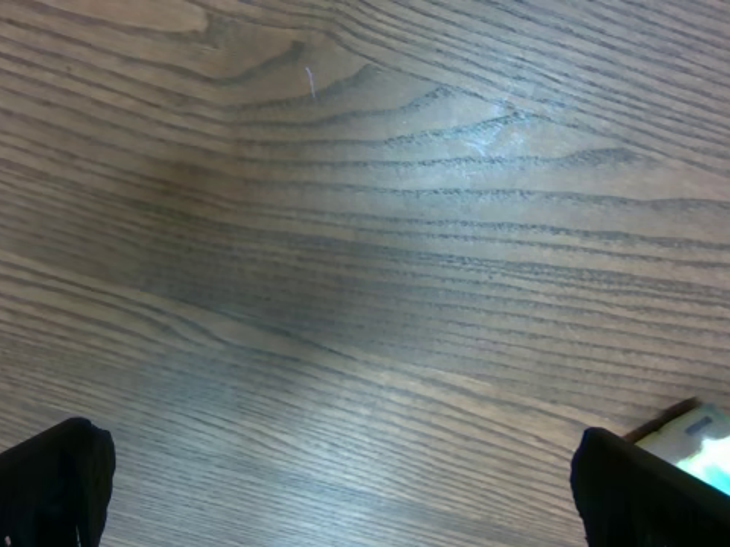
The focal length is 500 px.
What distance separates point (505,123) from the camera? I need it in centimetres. 21.0 cm.
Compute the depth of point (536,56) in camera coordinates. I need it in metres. 0.205 m.
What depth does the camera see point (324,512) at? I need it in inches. 9.8 in.
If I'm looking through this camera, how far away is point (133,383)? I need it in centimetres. 22.8 cm.
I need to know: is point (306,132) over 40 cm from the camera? No.
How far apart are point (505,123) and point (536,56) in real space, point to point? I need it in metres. 0.028 m.
